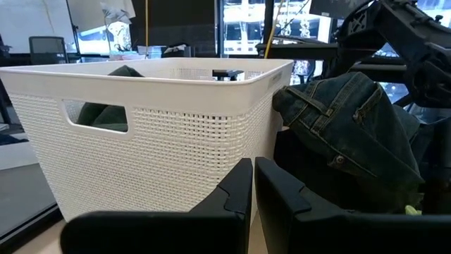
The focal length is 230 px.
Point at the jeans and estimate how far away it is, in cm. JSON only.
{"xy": [345, 121], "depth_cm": 26.7}
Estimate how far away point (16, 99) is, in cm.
25.0
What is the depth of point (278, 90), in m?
0.286
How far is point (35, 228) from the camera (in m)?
0.377
